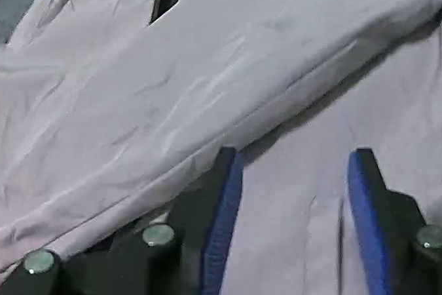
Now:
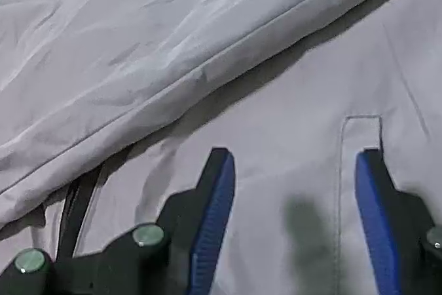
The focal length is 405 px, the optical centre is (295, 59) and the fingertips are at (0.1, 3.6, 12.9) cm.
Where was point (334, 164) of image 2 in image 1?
[301, 239]
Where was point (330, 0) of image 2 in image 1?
[298, 95]
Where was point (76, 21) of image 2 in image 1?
[80, 103]
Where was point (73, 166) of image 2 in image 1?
[89, 236]
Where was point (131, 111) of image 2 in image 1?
[135, 193]
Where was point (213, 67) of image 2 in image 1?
[200, 158]
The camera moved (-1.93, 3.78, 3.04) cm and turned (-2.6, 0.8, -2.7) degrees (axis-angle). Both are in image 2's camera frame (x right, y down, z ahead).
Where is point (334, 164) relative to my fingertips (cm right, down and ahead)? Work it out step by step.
In image 1: (301, 239)
Lens distortion: too large to triangulate
Depth: about 16.0 cm
Right of the camera: about 1.6 cm
Down from the camera: about 4.3 cm
Offset = (right, down, depth) - fingertips = (1.6, 4.3, 16.0) - (0.1, 3.6, 12.9) = (1.5, 0.7, 3.1) cm
Between the fingers? no
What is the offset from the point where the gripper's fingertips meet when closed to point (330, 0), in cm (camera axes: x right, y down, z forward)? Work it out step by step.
In image 1: (298, 95)
Lens distortion: small
With the camera's turn undone = (298, 95) rotated by (2.6, -0.8, 2.7) degrees = (291, 77)
Parallax in y = 77 - 0 = 77 px
Pixels from centre = 77 - 59 = 18 px
Depth = (focal length * move down - pixels from centre * move ahead) / parallax = (405 * 3.78 - 18 * 3.04) / 77 = (1530.9 - 54.72) / 77 = 1476.18 / 77 = 19.2 cm
Right of the camera = (x - centre x) * depth / focal length = (330 - 295) * 19.2 / 405 = 1.7 cm
Down from the camera = (y - centre y) * depth / focal length = (0 - 59) * 19.2 / 405 = -2.8 cm
Offset = (right, down, depth) - fingertips = (1.7, -2.8, 19.2) - (0.1, 3.6, 12.9) = (1.6, -6.4, 6.3) cm
Between the fingers? no
